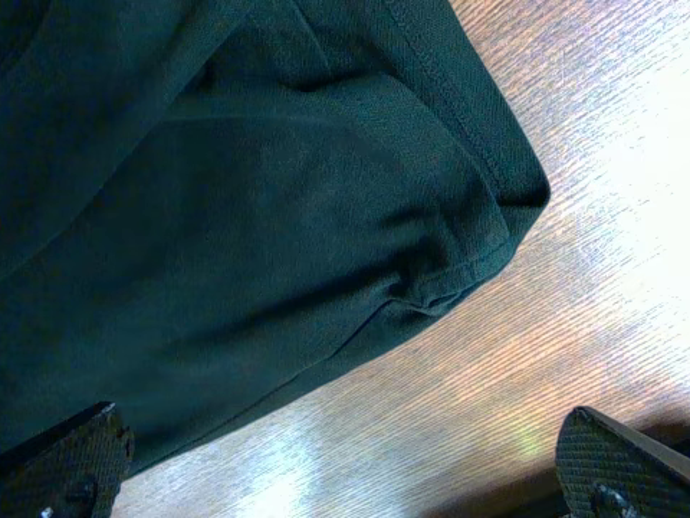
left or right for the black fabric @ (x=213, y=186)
left

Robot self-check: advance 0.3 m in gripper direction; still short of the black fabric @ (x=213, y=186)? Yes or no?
no

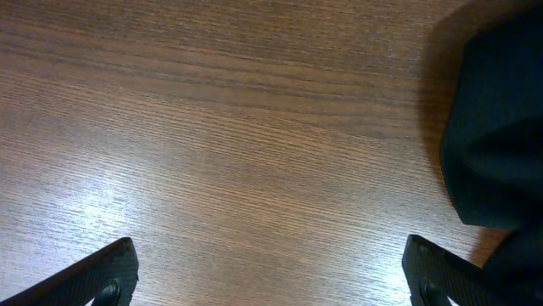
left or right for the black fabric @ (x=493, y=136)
right

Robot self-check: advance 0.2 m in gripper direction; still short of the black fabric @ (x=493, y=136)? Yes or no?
no

